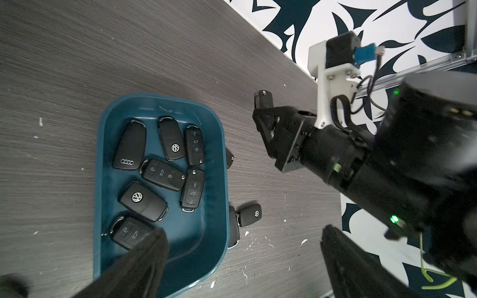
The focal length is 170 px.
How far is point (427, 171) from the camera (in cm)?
10.6
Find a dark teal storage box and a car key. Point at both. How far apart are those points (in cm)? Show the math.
Dark teal storage box: at (196, 231), depth ≈ 29.7 cm
Car key: at (138, 198), depth ≈ 23.5 cm
Offset in the image plane ≈ 9.9 cm
Depth offset = 29.7 - 23.5 = 6.2 cm
Straight-line distance = √(offset in the image plane² + depth offset²) = √(9.9² + 6.2²) = 11.7 cm
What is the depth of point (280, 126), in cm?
18.3
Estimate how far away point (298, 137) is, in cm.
17.5
